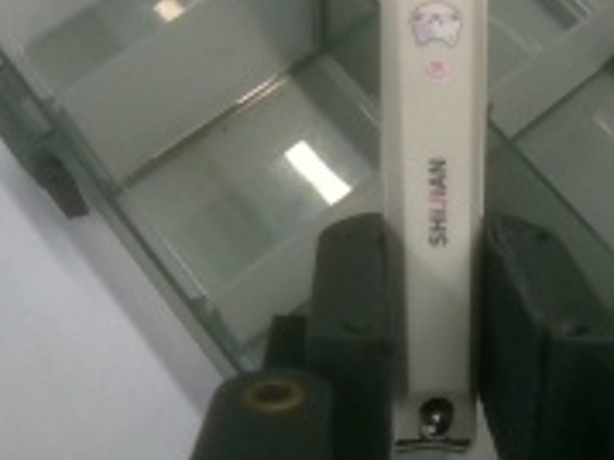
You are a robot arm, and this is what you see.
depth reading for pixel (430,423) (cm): 9.2
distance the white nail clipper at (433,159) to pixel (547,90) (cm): 8.7
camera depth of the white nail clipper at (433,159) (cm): 8.7
